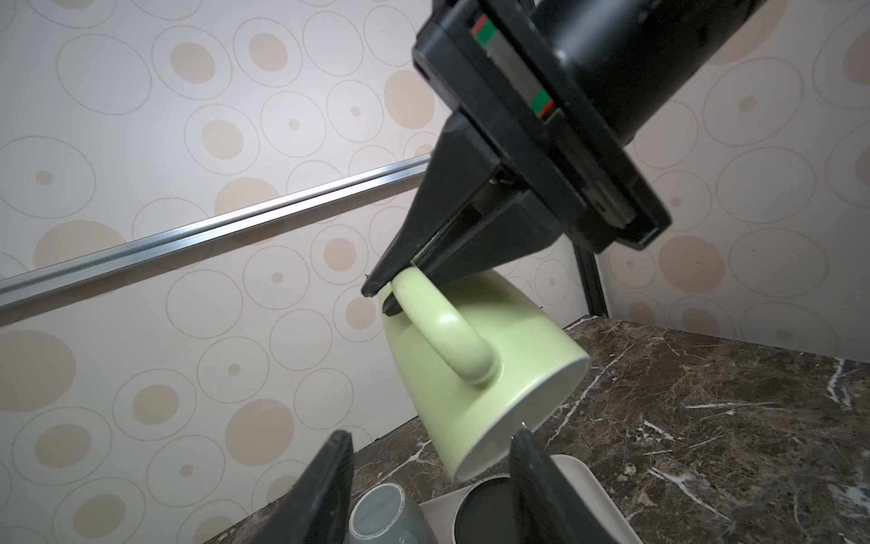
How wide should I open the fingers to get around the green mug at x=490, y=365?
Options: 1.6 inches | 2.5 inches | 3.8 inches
2.5 inches

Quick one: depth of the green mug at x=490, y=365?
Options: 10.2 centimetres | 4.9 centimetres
10.2 centimetres

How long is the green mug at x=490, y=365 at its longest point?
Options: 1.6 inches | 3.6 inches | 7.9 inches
3.6 inches

